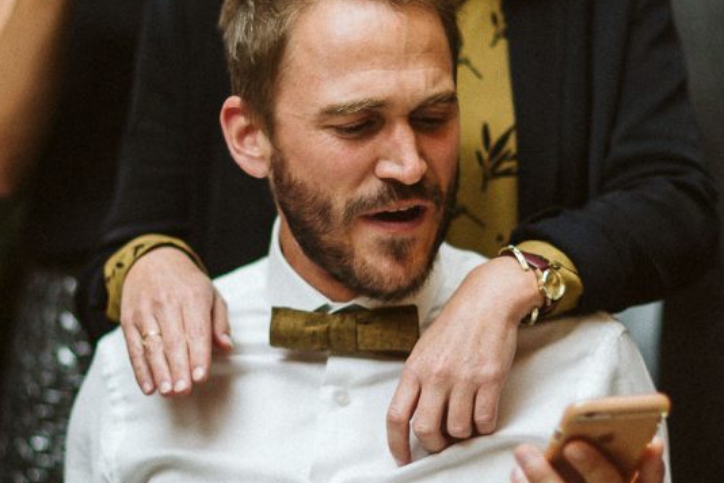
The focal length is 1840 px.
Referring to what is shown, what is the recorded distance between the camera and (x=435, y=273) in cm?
187

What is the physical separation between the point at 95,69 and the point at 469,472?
901mm

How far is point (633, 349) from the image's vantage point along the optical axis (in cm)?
187

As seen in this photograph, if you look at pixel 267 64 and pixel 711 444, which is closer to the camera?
pixel 267 64

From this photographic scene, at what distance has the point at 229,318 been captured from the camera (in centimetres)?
192

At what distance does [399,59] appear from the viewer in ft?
5.78

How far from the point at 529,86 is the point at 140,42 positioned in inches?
19.2

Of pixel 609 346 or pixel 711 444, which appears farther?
pixel 711 444

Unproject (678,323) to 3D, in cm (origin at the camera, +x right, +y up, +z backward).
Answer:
(40, -10, -234)

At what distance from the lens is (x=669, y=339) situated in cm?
235

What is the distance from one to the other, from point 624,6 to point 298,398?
564mm

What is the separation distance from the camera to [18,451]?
8.23 ft

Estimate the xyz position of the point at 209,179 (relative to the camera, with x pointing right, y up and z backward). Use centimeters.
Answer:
(-17, 7, -208)

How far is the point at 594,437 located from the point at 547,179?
0.61 meters

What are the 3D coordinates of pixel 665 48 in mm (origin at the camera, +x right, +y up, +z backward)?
(333, 212, -2032)

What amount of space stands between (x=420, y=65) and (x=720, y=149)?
0.76m

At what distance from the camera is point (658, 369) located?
2.35 metres

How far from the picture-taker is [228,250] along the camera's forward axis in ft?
6.79

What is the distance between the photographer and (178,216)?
6.81ft

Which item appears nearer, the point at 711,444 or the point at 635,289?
the point at 635,289

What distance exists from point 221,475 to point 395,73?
44 cm
